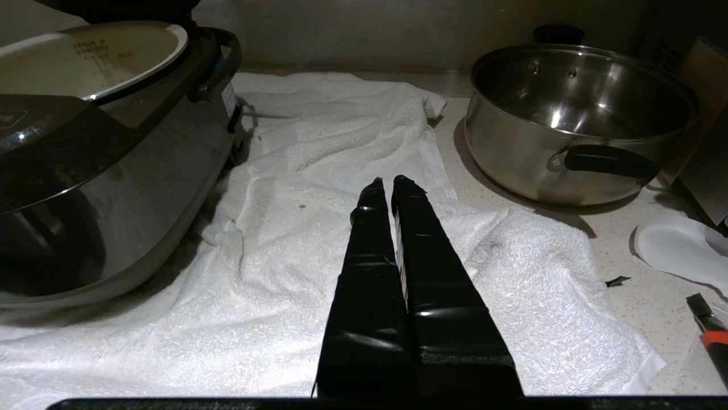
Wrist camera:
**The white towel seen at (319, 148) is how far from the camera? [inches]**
20.0 in

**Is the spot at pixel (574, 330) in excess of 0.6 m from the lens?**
no

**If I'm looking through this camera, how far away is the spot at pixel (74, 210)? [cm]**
26.1 cm

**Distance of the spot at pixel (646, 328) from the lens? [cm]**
33.6 cm

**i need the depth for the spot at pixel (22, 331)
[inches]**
13.1 in

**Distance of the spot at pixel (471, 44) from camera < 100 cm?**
yes

